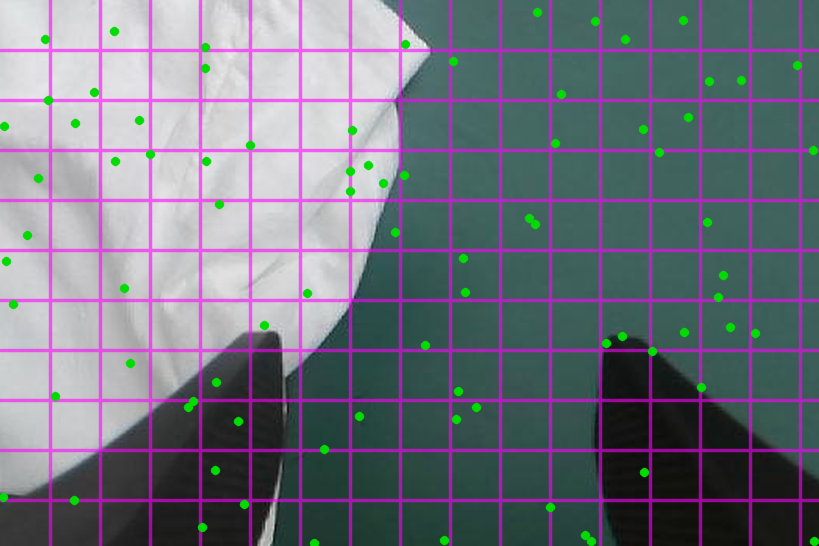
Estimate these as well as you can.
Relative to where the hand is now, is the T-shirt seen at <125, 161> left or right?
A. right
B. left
B
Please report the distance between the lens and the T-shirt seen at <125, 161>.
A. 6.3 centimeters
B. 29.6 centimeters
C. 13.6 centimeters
B
